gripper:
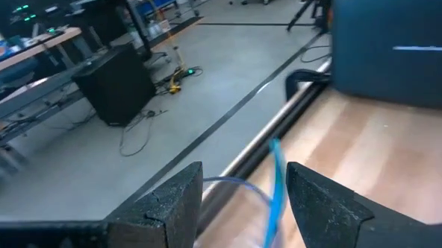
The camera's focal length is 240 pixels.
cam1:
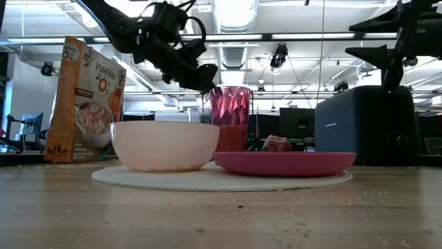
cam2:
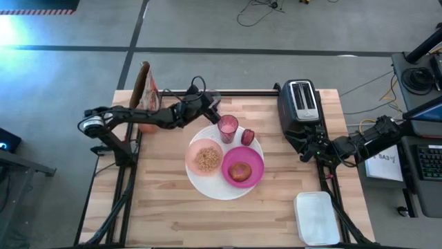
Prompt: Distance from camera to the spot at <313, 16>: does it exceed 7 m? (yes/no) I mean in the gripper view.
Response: No

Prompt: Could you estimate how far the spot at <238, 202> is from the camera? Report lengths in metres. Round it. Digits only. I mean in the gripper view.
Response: 0.3

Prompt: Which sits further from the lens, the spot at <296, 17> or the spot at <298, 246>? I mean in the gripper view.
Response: spot at <296, 17>

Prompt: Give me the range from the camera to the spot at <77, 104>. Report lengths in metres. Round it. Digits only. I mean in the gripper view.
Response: 3.1

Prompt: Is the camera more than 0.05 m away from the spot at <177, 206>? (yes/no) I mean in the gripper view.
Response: Yes

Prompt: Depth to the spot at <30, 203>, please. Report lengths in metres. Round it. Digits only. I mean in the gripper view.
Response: 1.8

